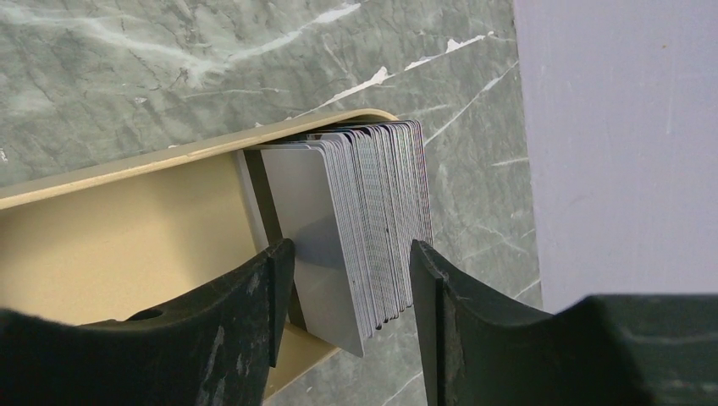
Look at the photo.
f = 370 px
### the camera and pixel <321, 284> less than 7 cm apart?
no

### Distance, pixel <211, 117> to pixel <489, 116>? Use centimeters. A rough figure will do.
Close to 22 cm.

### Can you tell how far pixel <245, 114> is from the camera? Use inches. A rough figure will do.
Pixel <245, 114> sits about 7 in away.

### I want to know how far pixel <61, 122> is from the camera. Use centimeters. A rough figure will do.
The camera is 12 cm from pixel <61, 122>.

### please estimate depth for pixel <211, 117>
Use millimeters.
Maybe 157 mm.

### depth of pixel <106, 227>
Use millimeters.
Roughly 135 mm.

